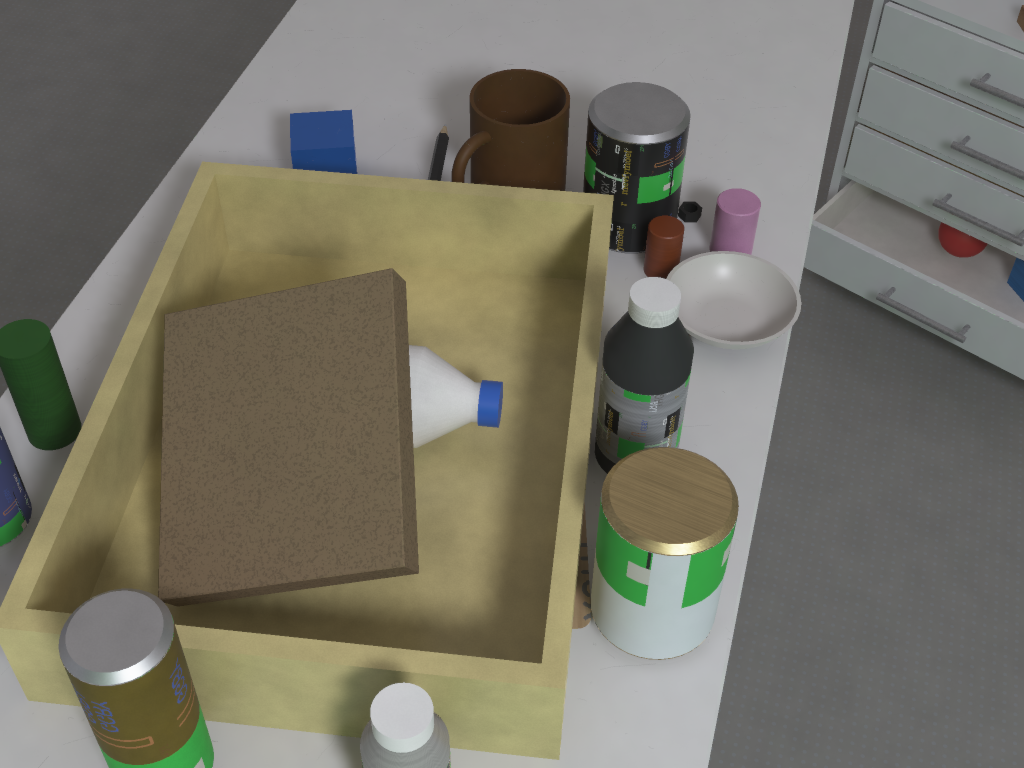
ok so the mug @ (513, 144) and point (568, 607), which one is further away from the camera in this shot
mug @ (513, 144)
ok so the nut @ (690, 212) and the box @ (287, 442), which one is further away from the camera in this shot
nut
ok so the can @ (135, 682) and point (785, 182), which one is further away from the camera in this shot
point (785, 182)
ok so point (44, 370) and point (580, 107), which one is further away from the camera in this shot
point (580, 107)
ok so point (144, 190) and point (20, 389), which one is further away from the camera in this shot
point (144, 190)
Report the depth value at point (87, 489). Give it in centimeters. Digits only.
76.6
